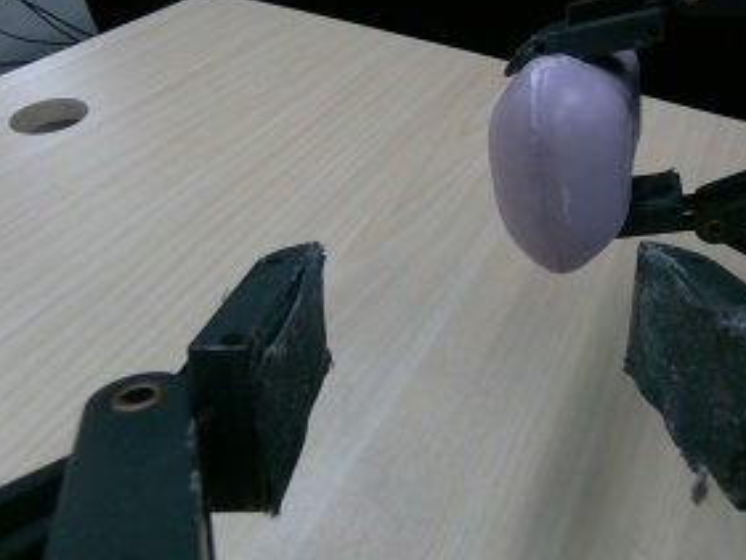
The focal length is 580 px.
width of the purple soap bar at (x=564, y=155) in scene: 0.034 m
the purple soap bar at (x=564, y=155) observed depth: 0.124 m
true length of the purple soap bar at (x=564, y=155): 0.049 m
